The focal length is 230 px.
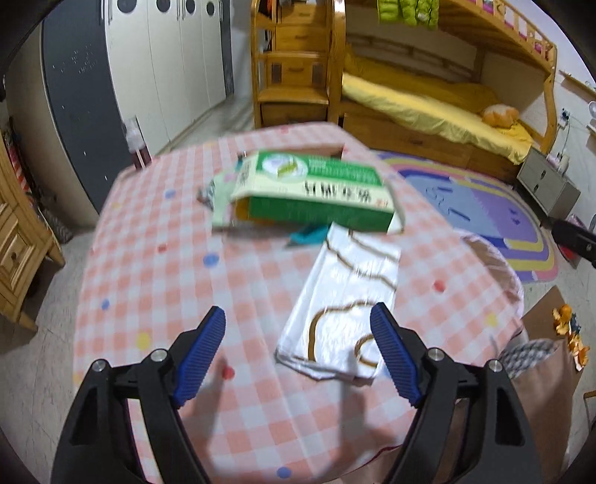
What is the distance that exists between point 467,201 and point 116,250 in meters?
1.419

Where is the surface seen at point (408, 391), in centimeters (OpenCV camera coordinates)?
(3.9, 4.9, 6.3)

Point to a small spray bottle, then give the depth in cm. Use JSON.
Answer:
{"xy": [135, 143], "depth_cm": 28.0}

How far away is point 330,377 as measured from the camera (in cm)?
13.6

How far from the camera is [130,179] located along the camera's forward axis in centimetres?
30.2

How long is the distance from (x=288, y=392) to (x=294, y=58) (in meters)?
1.687

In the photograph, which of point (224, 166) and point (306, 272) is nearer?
point (306, 272)

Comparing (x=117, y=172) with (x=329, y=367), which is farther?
(x=117, y=172)

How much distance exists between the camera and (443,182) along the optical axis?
1.082 m

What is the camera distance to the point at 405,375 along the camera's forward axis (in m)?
0.069

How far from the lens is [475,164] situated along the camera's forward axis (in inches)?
46.25

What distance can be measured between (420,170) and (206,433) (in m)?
1.428

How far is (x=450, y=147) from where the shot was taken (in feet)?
3.733

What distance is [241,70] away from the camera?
1.948 metres

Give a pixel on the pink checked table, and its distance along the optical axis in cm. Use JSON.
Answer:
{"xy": [157, 261], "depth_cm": 19.5}

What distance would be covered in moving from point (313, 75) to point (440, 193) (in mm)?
1109

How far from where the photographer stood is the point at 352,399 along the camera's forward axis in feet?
0.413

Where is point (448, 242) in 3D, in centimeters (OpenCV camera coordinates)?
(16.8, -1.0, 21.4)

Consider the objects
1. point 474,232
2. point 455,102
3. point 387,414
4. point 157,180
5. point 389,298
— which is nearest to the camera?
point 387,414
